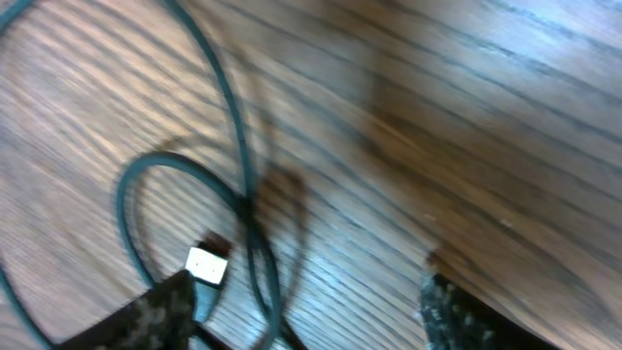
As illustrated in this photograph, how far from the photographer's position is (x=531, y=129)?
0.249 feet

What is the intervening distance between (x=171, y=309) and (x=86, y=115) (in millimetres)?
75

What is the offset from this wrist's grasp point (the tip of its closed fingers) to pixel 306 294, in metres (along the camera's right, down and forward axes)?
(-0.001, 0.007, 0.013)

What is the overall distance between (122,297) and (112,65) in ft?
0.313

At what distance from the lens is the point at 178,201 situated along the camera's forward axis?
11.0 centimetres

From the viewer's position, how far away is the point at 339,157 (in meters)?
0.090

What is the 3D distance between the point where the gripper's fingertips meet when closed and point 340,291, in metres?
0.014

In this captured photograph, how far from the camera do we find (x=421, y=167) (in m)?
0.085

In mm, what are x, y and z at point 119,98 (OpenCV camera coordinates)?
(-63, -25, 103)

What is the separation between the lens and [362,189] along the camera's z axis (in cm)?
9.1

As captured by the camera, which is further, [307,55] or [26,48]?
[26,48]

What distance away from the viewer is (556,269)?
0.085 meters

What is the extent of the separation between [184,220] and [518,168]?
0.342ft

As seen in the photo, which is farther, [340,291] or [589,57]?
[340,291]

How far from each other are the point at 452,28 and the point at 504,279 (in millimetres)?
69

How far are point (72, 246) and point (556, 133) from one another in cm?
17.4

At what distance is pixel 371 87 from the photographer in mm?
82

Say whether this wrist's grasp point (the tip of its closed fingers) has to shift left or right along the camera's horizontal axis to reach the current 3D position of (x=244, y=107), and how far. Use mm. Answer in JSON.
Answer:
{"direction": "left", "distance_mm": 19}

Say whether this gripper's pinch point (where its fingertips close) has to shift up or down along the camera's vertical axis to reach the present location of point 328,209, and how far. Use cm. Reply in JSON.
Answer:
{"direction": "up", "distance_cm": 2.3}

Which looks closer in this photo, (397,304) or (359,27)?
(359,27)

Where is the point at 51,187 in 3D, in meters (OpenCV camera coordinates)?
(-0.103, 0.005, 0.124)

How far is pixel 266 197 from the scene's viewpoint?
10.0 centimetres

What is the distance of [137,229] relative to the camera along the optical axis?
119 millimetres

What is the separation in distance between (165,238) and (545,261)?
4.80 inches

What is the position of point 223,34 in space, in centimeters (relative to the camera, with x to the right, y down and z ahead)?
(-2.5, -3.9, 8.7)
